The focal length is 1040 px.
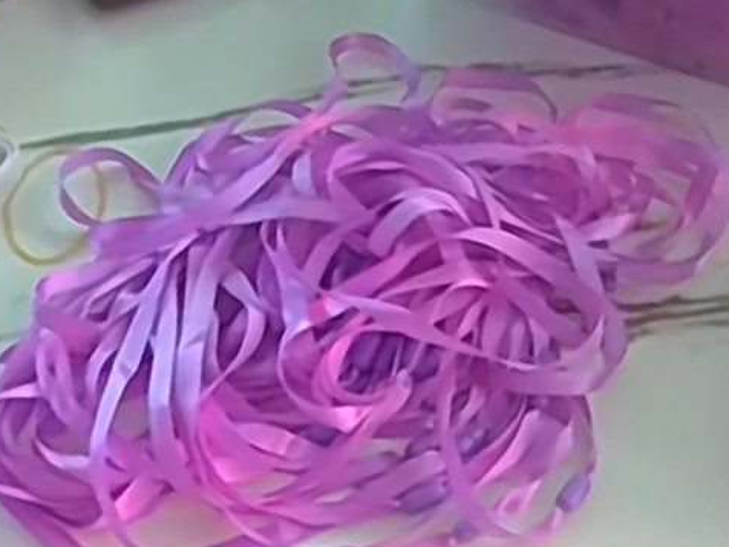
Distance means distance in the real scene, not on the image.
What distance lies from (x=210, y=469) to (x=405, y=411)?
0.253 feet

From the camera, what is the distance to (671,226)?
0.468 m

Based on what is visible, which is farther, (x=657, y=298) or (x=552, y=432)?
(x=657, y=298)

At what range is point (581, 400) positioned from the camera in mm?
403

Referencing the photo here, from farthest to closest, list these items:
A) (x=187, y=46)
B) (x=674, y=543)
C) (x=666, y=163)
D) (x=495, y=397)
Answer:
(x=187, y=46), (x=666, y=163), (x=495, y=397), (x=674, y=543)

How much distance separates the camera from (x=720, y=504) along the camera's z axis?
378 millimetres

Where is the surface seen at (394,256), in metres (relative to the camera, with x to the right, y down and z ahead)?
(0.012, -0.007, 0.426)

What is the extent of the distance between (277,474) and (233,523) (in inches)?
1.02

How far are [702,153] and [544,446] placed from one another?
0.184 meters

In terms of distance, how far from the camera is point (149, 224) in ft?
1.595

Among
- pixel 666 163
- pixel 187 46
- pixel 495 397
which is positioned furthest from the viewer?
pixel 187 46

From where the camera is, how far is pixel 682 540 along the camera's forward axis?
370 millimetres

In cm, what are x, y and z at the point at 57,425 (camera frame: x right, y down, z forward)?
(-12.1, 6.0, 42.6)

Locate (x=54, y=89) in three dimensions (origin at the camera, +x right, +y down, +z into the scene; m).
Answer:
(-0.173, -0.103, 0.607)

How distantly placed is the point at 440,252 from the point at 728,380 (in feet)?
0.422

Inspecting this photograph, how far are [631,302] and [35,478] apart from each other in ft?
0.816

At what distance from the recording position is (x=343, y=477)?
401 mm

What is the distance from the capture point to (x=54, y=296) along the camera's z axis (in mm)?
453

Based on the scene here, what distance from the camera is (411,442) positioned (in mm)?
403

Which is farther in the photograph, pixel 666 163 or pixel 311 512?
pixel 666 163

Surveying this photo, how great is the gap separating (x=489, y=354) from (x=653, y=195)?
0.411ft

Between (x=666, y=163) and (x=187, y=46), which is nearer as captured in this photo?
(x=666, y=163)

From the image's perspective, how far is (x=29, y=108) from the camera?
1.972 feet
